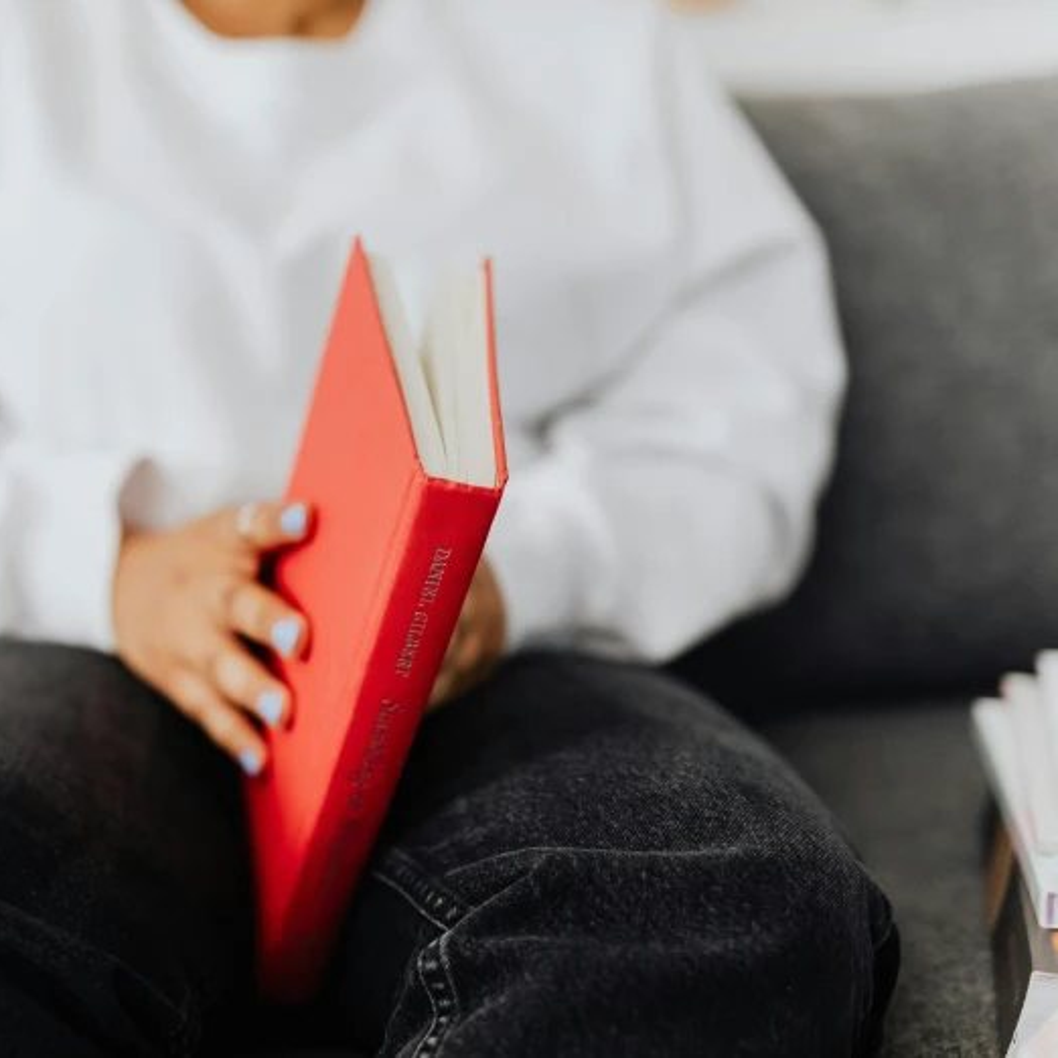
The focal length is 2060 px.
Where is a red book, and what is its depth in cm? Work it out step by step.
Pixel: (373, 592)
Edge pixels: (282, 1000), (446, 276)
Apparent size = √((446 - 282)² + (1000 - 276)²) = 742 px
Physical size ≈ 21.9 cm
Depth = focal length × physical size / apparent size = 2060 × 21.9 / 742 = 60.8 cm
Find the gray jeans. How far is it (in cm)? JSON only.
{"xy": [146, 907], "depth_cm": 63.6}
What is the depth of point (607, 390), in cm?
83.4
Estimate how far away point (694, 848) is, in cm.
61.5
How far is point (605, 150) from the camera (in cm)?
80.2
